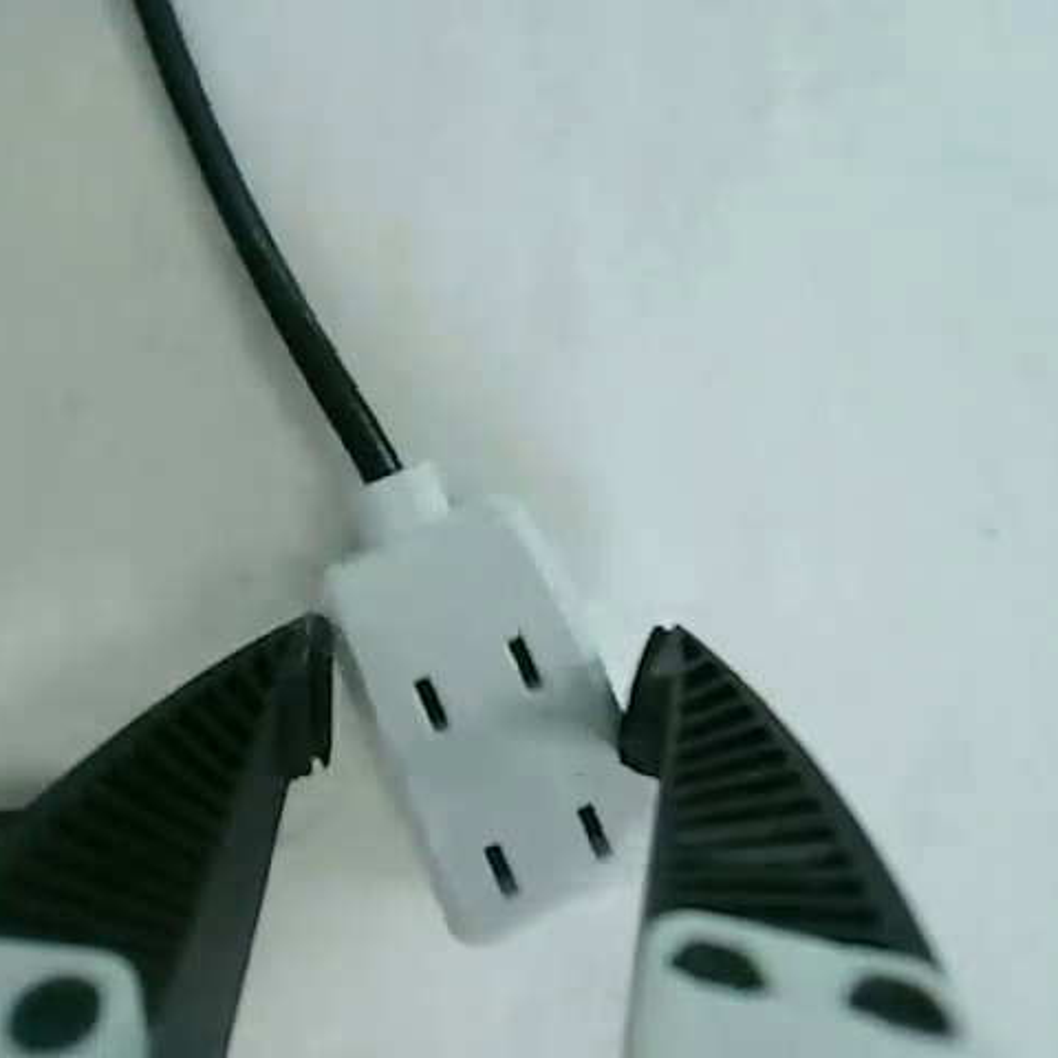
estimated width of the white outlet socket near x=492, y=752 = 3 cm
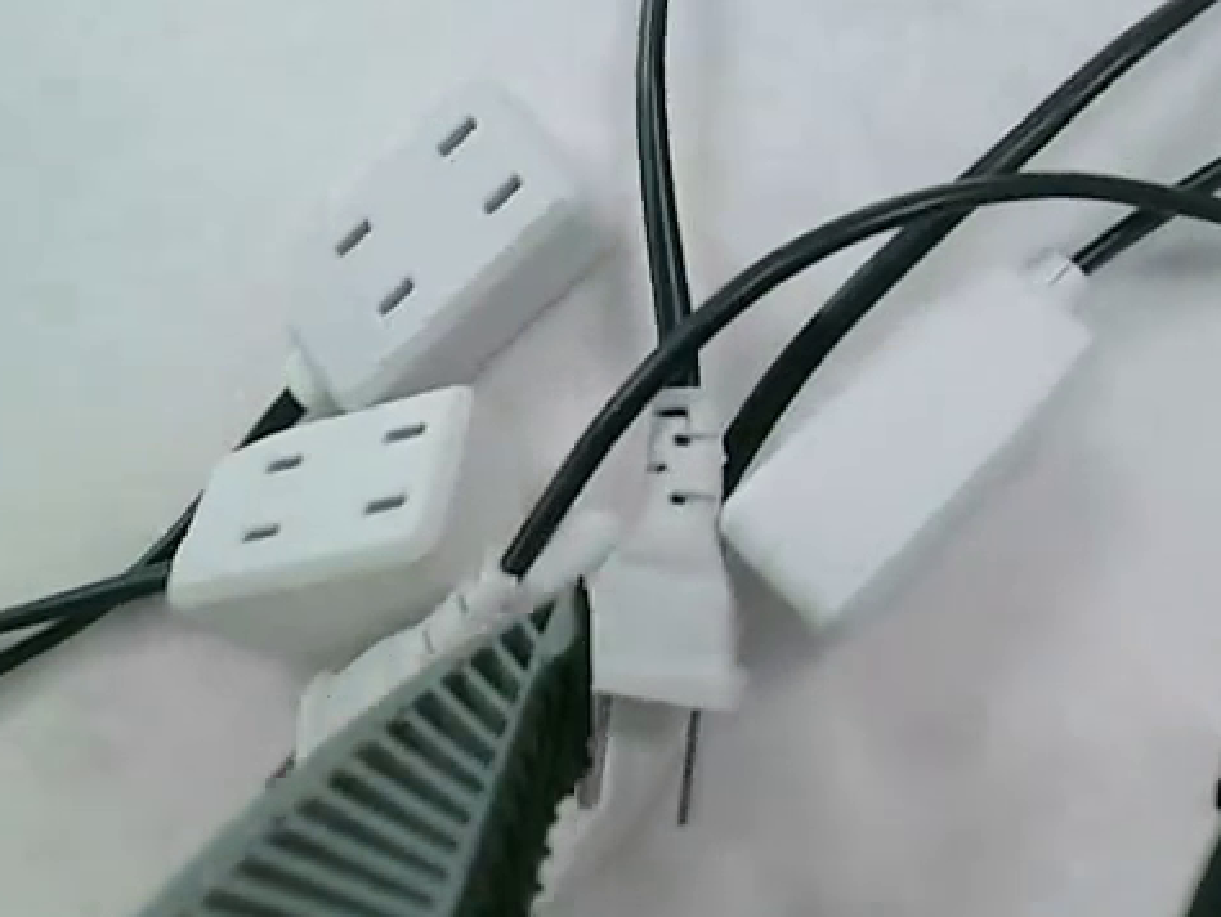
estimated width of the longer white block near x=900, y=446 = 2 cm
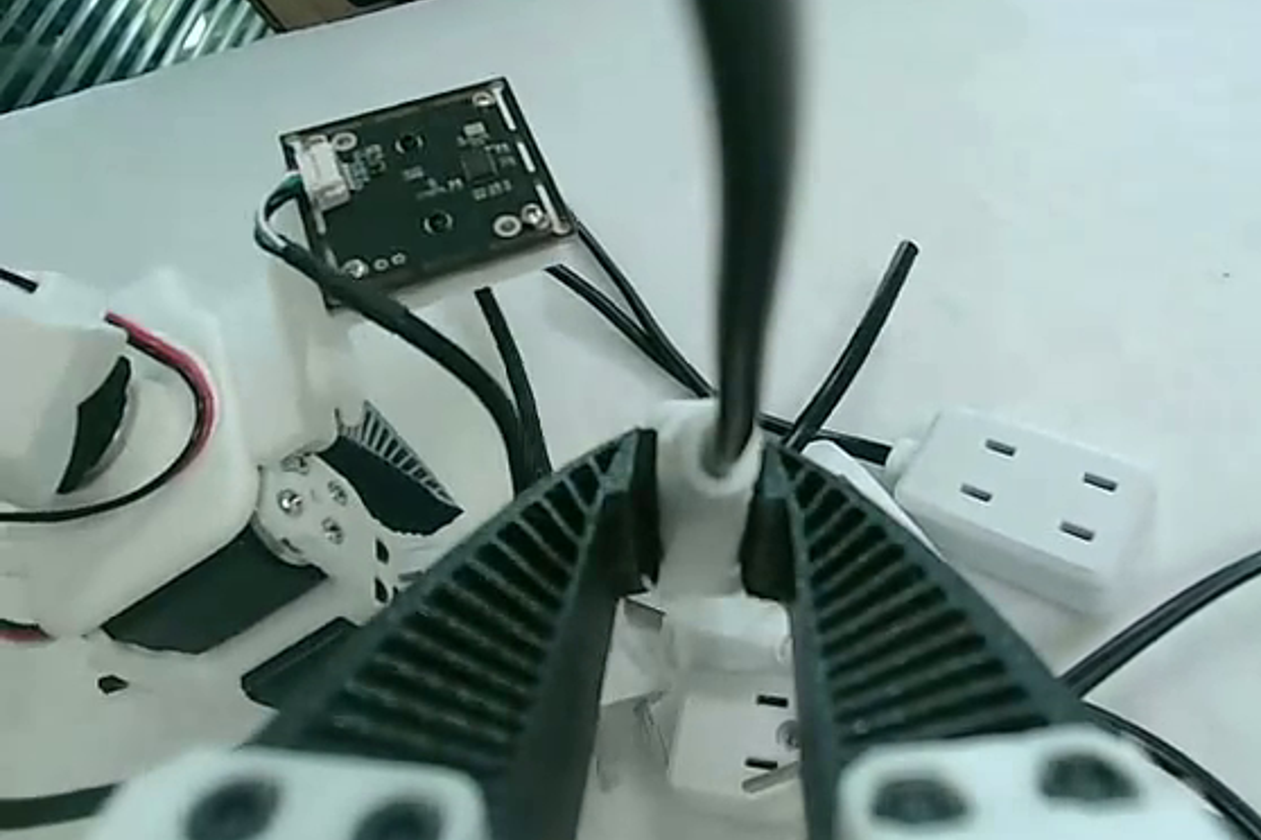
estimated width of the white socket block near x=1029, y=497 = 3 cm
